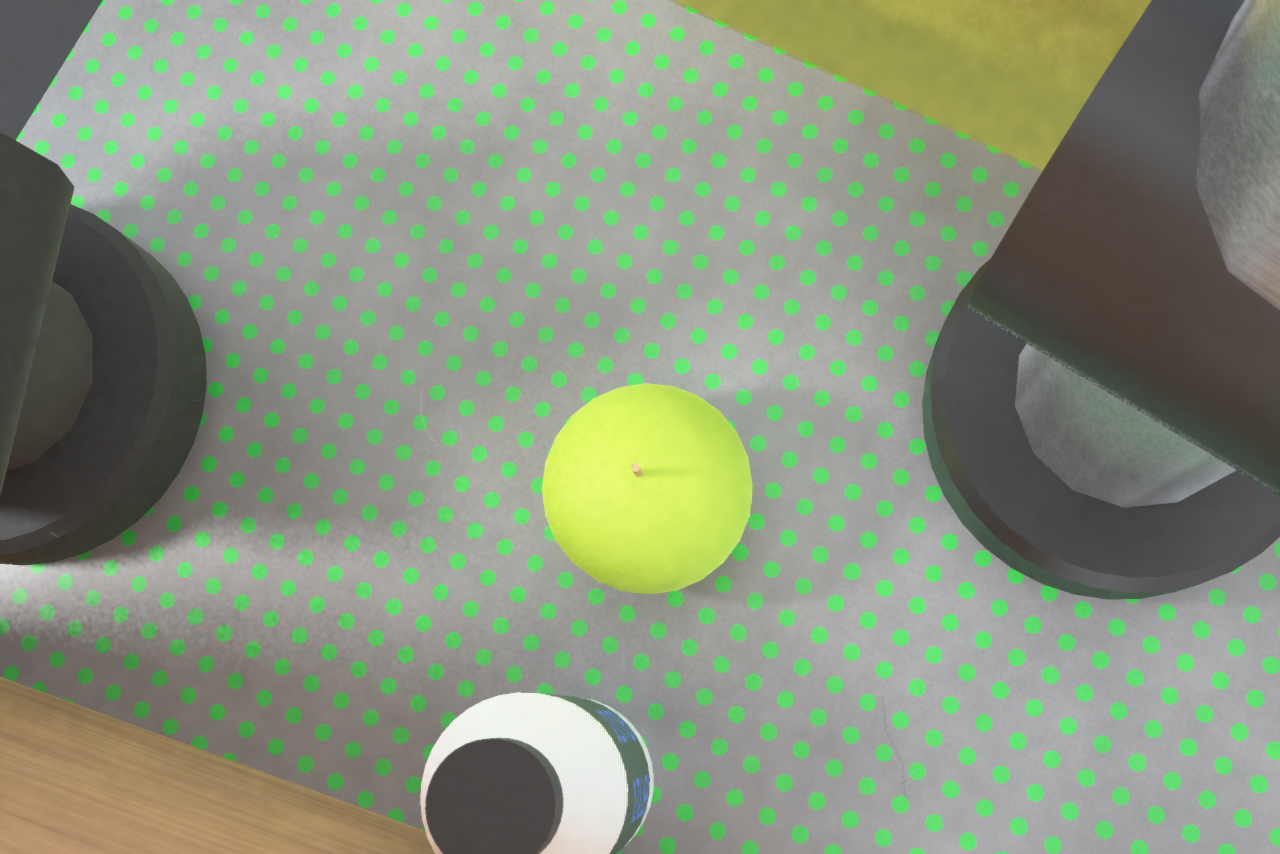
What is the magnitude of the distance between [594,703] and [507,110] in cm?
20.6

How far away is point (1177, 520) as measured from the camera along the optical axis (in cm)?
43.6

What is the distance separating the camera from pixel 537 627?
48.3 cm

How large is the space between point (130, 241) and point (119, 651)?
13.5 cm

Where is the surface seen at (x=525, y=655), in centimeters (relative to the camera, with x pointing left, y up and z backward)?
(3.7, -7.3, -48.2)

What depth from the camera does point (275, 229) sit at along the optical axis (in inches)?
20.37

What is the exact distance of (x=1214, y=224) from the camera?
268 millimetres

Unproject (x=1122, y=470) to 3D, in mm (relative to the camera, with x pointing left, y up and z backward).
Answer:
(-127, -11, -396)

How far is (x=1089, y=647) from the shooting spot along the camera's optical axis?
466 millimetres

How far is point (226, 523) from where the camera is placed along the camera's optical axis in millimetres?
499

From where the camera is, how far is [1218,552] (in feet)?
1.42

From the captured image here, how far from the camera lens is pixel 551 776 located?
345 millimetres

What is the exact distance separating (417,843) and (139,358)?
17.5cm

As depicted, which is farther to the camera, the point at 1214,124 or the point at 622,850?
the point at 622,850

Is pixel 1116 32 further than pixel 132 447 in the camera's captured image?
Yes

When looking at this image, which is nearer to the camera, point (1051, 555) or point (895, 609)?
point (1051, 555)

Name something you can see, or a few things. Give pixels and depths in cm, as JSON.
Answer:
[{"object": "bottle", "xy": [536, 778], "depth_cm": 34.2}]

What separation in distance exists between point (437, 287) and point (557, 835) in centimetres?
21.4
